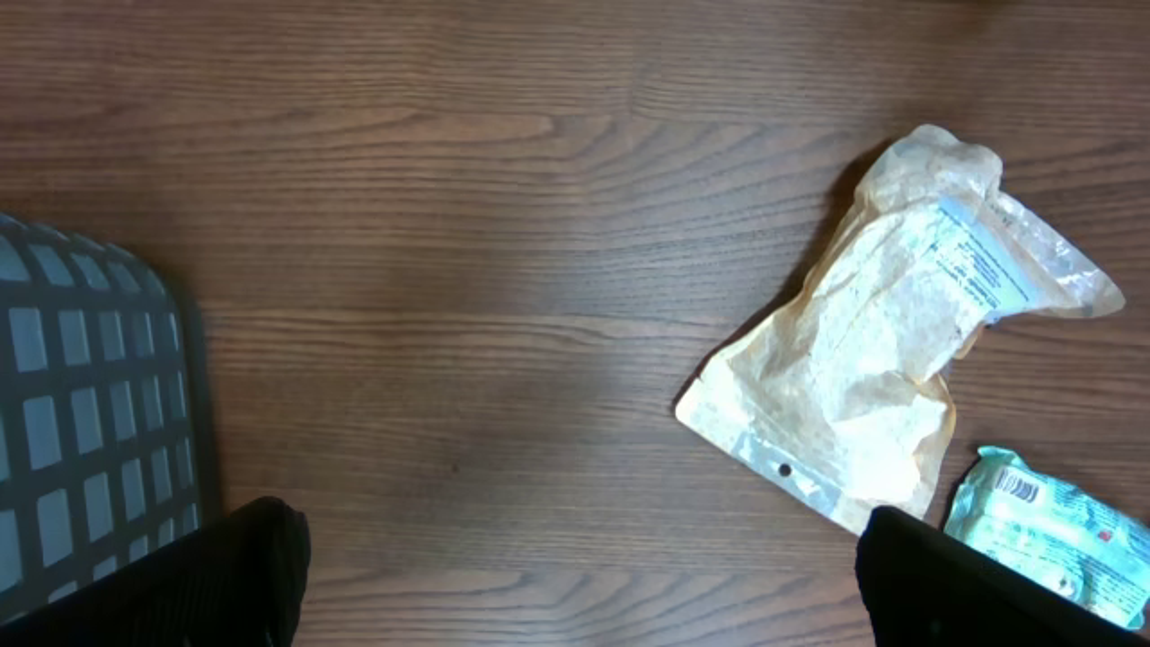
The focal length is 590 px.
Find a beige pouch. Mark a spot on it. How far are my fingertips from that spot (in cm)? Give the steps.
Where the fingertips would meet: pixel (571, 531), depth ≈ 9.5 cm
Beige pouch: pixel (820, 398), depth ≈ 33.1 cm
Ahead = object depth - fingertip depth = 33.1 - 9.5 = 23.6 cm
Right of the fingertips ≈ 13.9 cm
Down from the fingertips ≈ 0.8 cm
Straight-line distance = sqrt(ahead^2 + right^2 + down^2) = sqrt(23.6^2 + 13.9^2 + 0.8^2) = 27.4 cm
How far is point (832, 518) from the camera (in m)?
0.348
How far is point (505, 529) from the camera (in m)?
0.366
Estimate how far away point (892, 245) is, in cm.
31.5
